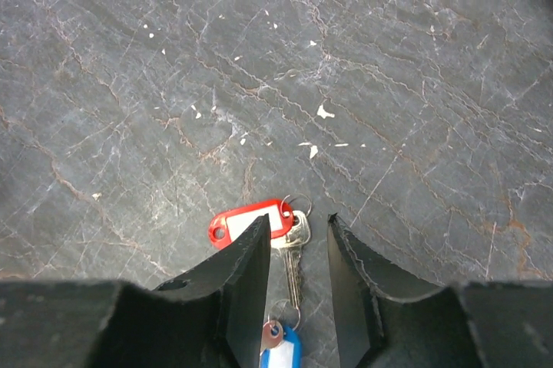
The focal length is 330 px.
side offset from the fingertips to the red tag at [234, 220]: 0.036 m left.
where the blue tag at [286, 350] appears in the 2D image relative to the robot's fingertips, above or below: Below.
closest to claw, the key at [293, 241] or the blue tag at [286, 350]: The key.
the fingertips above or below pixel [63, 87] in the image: Below.
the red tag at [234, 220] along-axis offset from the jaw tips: 0.021 m.
